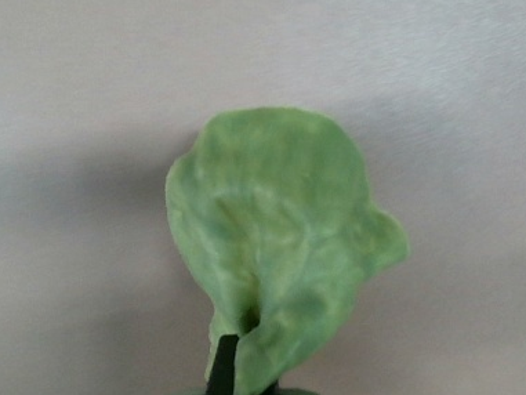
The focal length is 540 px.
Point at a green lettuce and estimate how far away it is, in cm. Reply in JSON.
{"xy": [279, 231], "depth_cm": 15.2}
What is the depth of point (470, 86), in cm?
18.9
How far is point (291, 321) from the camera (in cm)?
14.2
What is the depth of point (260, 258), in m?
0.153
